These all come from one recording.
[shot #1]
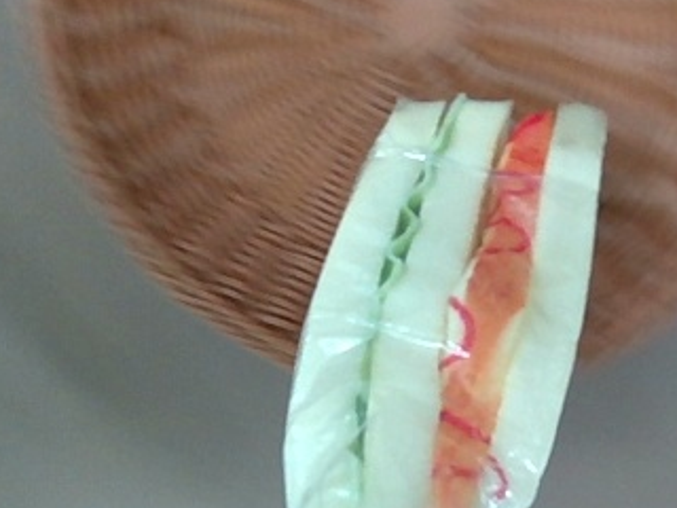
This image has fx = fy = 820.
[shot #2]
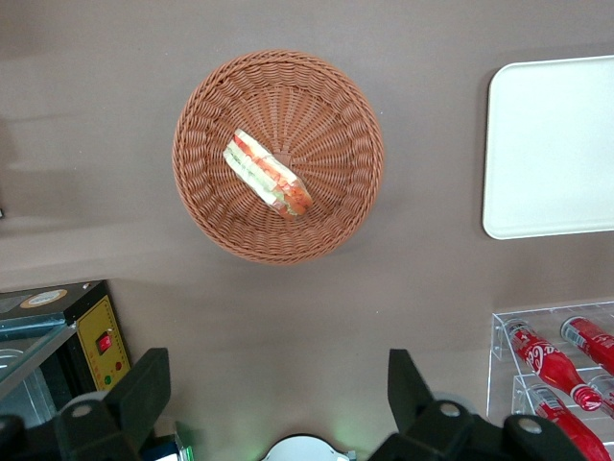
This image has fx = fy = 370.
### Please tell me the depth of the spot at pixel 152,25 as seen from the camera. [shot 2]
515 mm.

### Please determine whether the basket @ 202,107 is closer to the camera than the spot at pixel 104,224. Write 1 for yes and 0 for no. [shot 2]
1

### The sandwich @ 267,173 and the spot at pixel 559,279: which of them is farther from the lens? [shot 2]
The spot at pixel 559,279.

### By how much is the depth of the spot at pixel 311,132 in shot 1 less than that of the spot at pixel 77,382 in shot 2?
158 mm.

